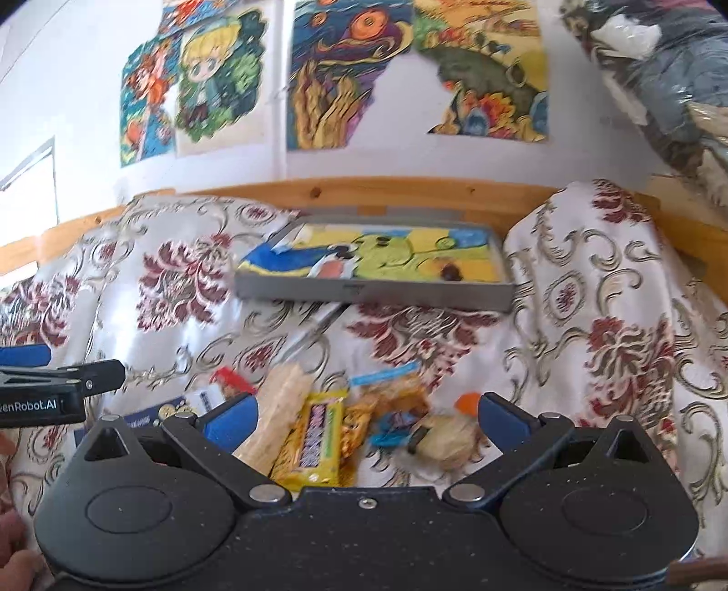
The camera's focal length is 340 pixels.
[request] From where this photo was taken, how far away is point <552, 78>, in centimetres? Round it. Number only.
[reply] 48
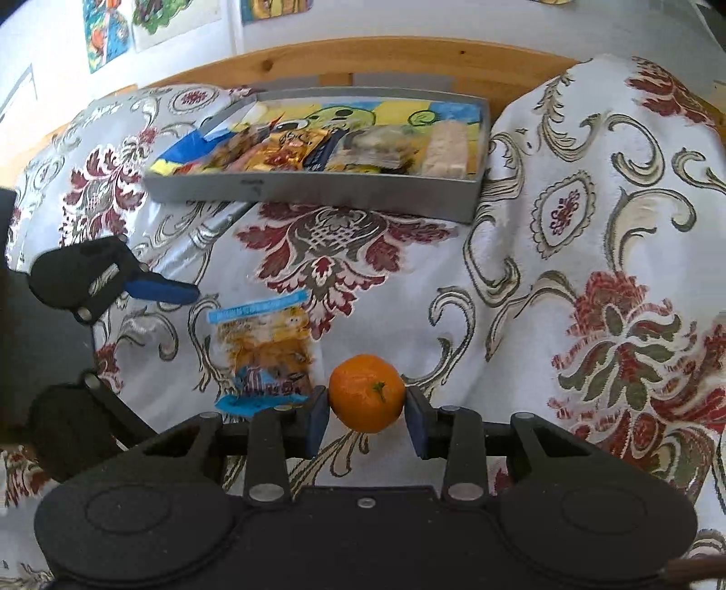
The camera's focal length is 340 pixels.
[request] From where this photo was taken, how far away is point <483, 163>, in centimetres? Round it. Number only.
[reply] 23
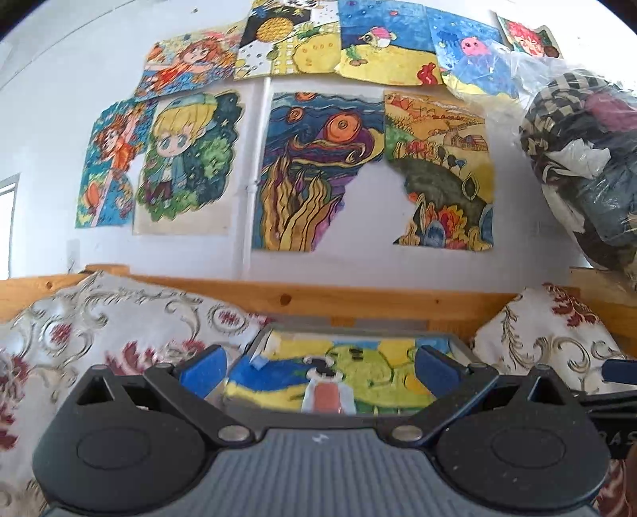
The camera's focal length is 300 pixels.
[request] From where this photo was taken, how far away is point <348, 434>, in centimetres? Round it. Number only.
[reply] 6
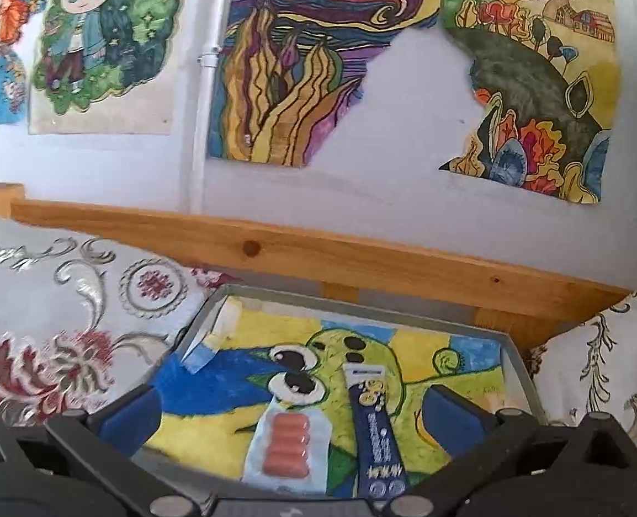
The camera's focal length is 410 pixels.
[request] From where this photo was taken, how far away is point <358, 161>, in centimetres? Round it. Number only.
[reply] 49
